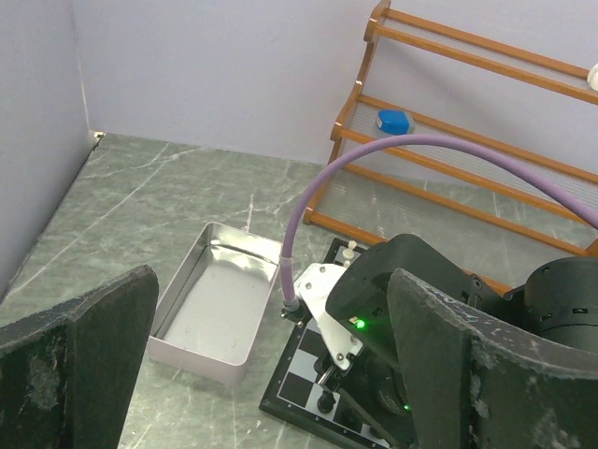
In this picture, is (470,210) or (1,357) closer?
(1,357)

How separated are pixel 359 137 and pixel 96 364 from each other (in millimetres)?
522

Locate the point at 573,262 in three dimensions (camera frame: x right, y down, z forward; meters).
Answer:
(0.145, 0.020, 0.216)

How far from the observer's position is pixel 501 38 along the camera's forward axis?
0.632 m

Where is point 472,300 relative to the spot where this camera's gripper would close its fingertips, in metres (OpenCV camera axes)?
(0.106, 0.024, 0.076)

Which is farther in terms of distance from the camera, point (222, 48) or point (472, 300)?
point (222, 48)

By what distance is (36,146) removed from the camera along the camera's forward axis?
54.8 centimetres

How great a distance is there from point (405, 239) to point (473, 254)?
516 millimetres

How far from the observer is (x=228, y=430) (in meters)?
0.414

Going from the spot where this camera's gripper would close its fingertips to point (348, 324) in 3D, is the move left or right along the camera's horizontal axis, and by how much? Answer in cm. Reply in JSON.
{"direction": "right", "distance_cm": 3.9}

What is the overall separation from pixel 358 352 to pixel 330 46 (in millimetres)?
506

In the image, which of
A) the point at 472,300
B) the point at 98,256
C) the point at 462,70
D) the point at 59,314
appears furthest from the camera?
the point at 462,70

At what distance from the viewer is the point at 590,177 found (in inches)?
25.06

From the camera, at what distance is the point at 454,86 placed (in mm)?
650

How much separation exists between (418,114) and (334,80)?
0.150 metres

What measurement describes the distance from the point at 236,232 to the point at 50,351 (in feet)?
1.582

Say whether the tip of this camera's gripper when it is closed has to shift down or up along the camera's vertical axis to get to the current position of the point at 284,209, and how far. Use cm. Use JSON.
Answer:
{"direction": "up", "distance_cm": 4.4}

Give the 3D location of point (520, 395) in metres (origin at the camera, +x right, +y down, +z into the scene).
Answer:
(0.036, 0.027, 0.065)

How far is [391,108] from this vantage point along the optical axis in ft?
2.206

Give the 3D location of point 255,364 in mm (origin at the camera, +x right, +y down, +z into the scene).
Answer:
(-51, 165, 472)

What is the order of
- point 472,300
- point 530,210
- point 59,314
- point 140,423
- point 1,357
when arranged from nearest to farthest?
point 1,357, point 59,314, point 472,300, point 140,423, point 530,210

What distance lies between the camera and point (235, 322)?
50.6cm

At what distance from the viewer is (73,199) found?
1.971 ft

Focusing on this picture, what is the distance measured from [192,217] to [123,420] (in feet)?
1.708

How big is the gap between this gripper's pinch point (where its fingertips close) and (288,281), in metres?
0.166

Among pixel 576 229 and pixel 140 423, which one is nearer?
pixel 140 423

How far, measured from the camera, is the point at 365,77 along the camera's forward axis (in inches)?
25.39
